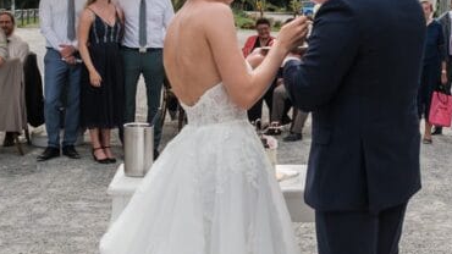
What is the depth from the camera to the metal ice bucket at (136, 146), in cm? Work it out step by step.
Opposite edges: (138, 121), (138, 178)
Real size across the line of sight: about 32.3 cm
Size in the image = 178 - 121 = 57 px
Focal length: about 780 px
Distance = focal length * real size / size in the image = 780 * 32.3 / 57 = 442.0 cm
